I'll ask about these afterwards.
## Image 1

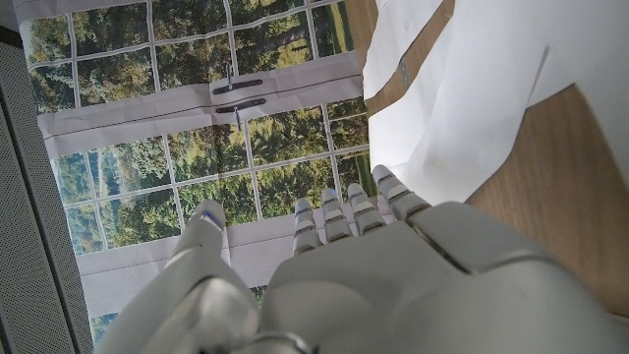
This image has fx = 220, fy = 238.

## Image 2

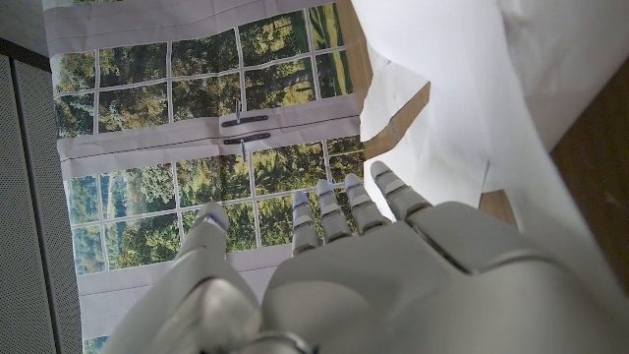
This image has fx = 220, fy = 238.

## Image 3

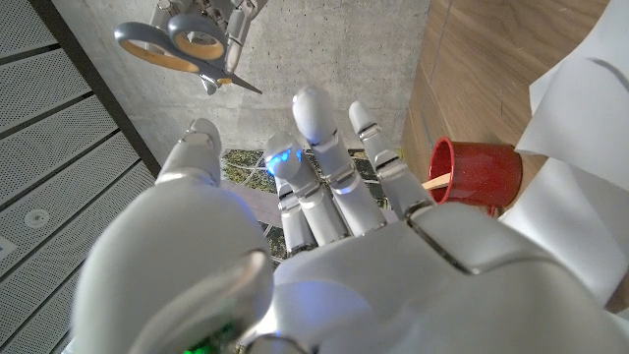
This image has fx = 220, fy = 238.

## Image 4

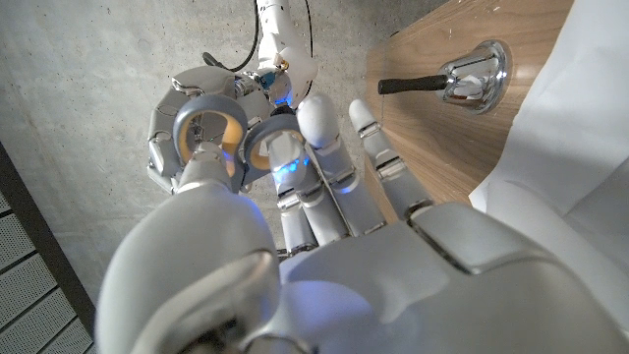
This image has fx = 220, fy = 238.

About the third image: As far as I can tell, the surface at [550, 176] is 18 cm from the camera.
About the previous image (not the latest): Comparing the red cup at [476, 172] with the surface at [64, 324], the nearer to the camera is the red cup at [476, 172].
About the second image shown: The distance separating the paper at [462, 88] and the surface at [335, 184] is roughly 43 cm.
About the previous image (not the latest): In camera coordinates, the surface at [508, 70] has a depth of 30 cm.
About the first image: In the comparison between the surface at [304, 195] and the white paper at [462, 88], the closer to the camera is the white paper at [462, 88].
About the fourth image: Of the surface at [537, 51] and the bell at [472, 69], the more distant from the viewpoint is the bell at [472, 69].
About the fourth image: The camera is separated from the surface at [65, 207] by 103 cm.
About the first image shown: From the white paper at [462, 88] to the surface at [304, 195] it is 40 cm.
